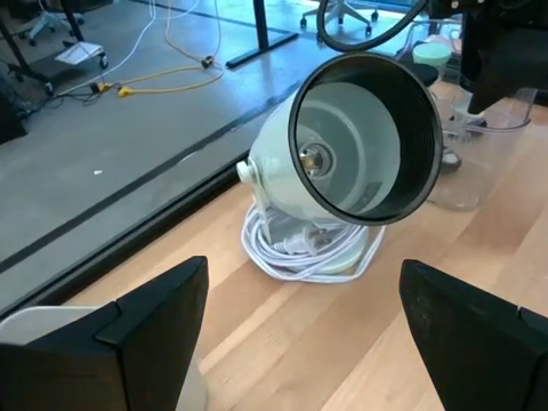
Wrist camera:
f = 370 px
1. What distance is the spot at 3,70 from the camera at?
113 inches
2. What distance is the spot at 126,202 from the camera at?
71 inches
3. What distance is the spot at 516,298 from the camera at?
12 inches
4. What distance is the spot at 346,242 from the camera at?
13 inches
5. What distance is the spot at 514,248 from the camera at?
14 inches
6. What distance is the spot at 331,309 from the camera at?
13 inches
